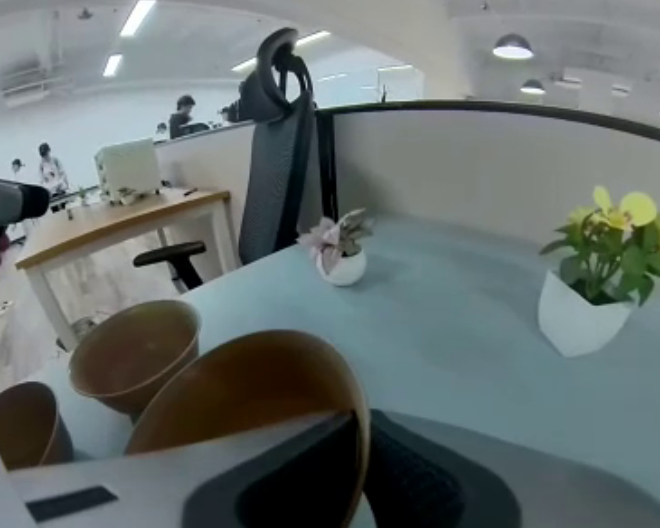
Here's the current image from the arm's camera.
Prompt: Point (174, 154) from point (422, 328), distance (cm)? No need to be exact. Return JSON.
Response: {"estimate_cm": 165}

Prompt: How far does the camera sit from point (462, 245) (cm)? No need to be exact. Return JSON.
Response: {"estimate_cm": 44}

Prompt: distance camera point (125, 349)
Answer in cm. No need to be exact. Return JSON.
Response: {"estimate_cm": 22}

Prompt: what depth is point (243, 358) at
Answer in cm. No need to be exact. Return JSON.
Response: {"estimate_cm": 15}

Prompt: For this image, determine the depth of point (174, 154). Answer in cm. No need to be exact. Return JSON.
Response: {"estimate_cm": 141}

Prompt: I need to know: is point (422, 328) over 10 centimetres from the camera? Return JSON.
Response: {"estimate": true}

